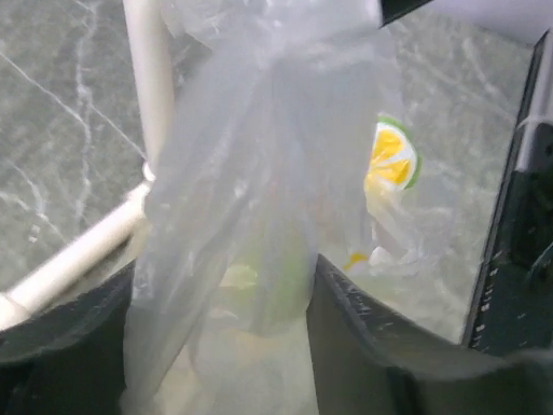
Query: Judge whether point 439,302 lies more than 19 centimetres away from the camera.
Result: yes
Query: Find the depth of point 537,278. Answer in cm. Digits only.
Result: 43.2
Query: how far past the frame pipe seen at 142,51 is point 493,349, depth-wise
Answer in cm. Digits only.
Result: 12.3
Query: Quick one: depth of point 102,367 (cm)? Digits only.
Result: 8.3
Query: Please estimate how far point 439,302 lies from the frame pipe seen at 142,51. Answer in cm. Digits only.
Result: 31.6
Query: What's farther from the viewpoint: point 134,8 or point 450,263?
Result: point 450,263
Query: Looking at this photo, what's the depth of point 544,224 (cm)? Digits only.
Result: 45.8
